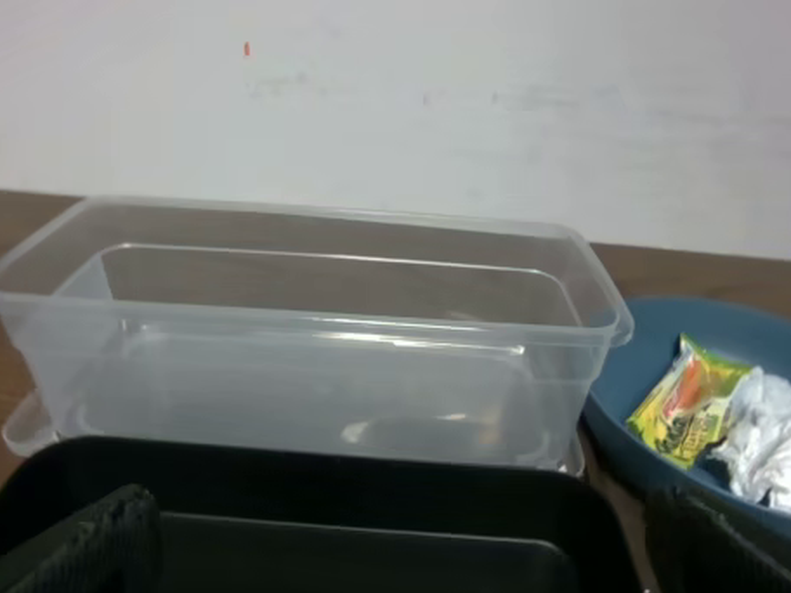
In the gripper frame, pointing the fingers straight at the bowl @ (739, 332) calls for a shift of 24.3 cm to the right and 11.6 cm down.
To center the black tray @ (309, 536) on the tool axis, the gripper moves 4.4 cm to the left and 14.7 cm down.
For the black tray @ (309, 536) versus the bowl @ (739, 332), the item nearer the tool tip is the black tray.
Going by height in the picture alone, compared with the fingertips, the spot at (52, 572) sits lower.
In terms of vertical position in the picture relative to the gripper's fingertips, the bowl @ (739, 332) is further up.
